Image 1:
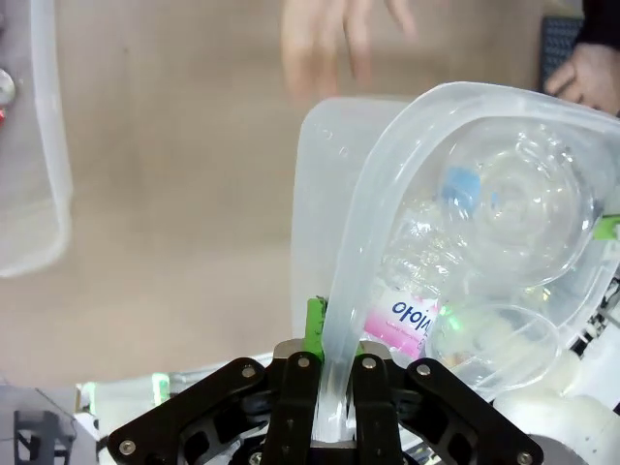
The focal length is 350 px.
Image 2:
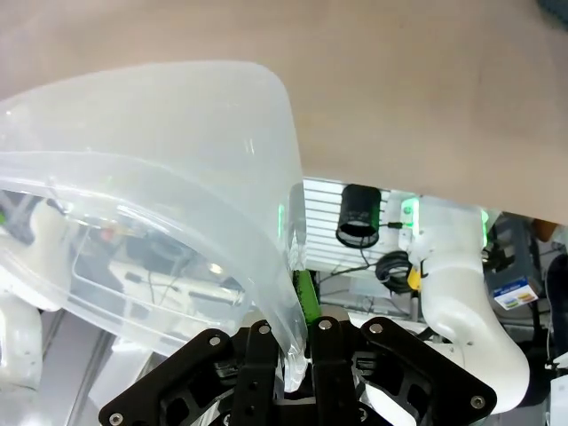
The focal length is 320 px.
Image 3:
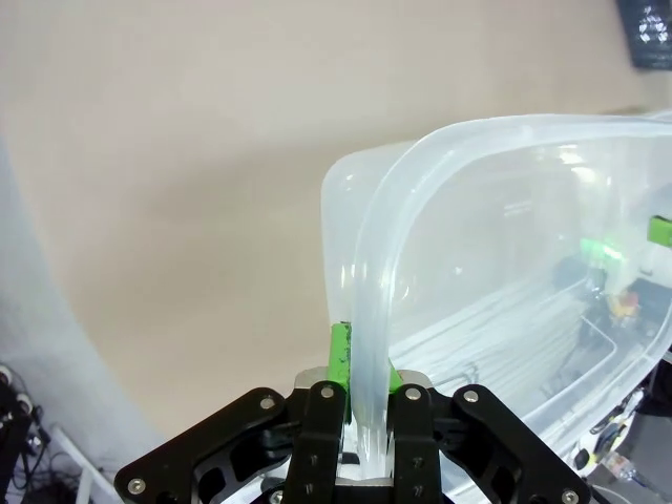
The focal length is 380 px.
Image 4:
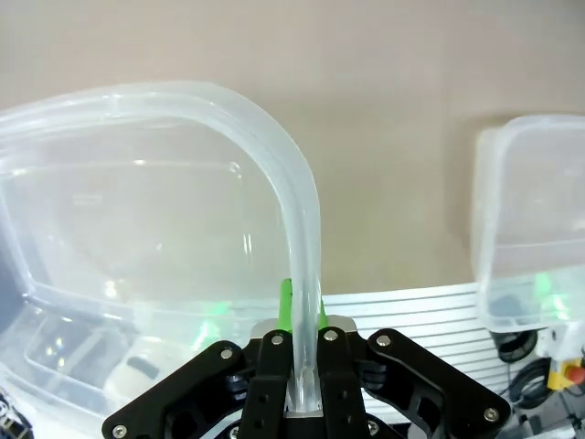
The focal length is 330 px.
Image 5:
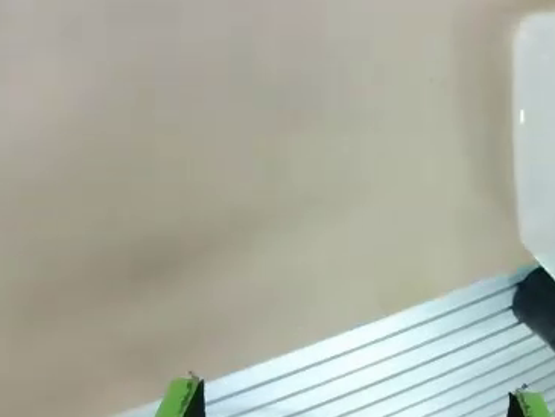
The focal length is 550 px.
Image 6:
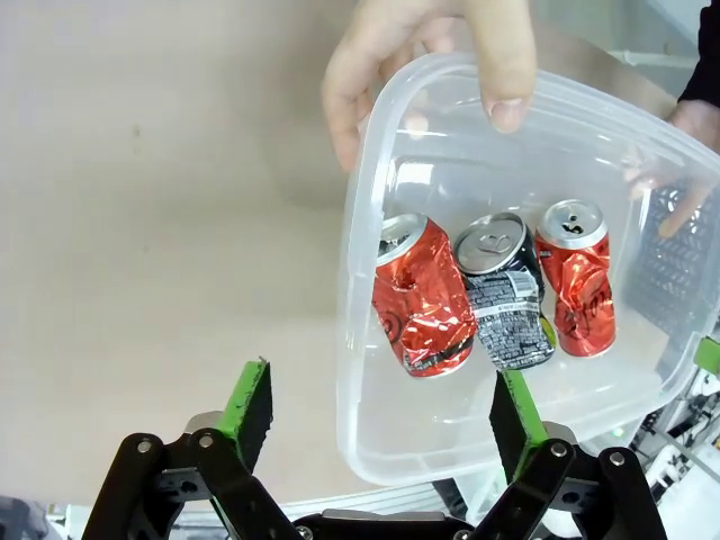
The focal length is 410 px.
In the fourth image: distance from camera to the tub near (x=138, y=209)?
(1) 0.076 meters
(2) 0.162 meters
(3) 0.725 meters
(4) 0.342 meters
4
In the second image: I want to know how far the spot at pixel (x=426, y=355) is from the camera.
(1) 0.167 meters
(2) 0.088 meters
2
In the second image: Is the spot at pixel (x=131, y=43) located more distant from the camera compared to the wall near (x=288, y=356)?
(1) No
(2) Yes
2
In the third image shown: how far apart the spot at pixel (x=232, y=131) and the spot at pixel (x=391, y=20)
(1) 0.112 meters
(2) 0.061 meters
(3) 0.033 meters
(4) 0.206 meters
4
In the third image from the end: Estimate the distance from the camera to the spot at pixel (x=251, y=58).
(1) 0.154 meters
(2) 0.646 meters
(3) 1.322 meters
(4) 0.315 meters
4
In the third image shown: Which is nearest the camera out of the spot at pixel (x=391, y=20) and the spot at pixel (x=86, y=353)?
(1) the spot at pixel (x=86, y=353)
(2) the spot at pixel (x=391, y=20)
2
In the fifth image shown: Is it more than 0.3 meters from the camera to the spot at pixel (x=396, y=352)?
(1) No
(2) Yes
2
